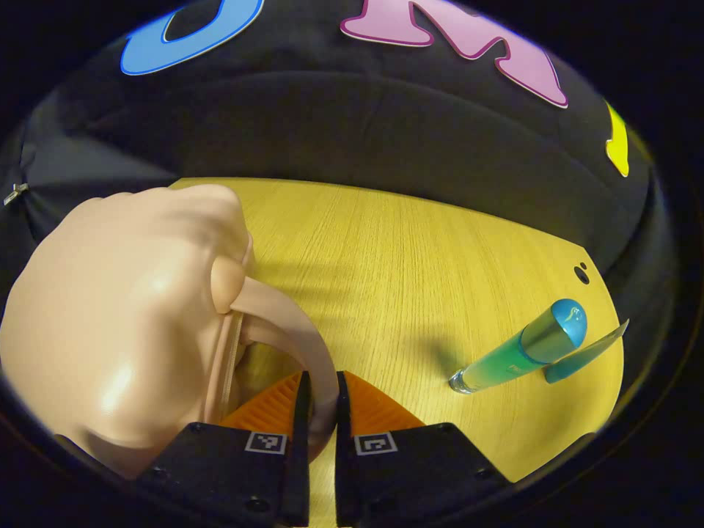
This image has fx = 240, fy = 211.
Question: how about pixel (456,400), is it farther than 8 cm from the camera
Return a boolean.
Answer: True

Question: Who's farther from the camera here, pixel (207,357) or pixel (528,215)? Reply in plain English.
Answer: Of pixel (207,357) and pixel (528,215), the more distant from the viewpoint is pixel (528,215).

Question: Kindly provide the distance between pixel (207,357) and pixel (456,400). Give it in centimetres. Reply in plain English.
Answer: The distance from pixel (207,357) to pixel (456,400) is 22.3 cm.

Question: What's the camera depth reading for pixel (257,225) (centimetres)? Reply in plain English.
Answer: In this image, the depth of pixel (257,225) is roughly 34.6 cm.

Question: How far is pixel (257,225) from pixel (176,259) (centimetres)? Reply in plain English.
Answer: Between pixel (257,225) and pixel (176,259), the distance is 27.3 cm.

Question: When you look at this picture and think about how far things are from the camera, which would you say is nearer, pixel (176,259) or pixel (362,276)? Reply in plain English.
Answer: From the camera's viewpoint, the closer of pixel (176,259) and pixel (362,276) is pixel (176,259).

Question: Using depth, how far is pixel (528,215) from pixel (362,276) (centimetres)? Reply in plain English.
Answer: Straight-line distance, pixel (528,215) to pixel (362,276): 40.2 cm.

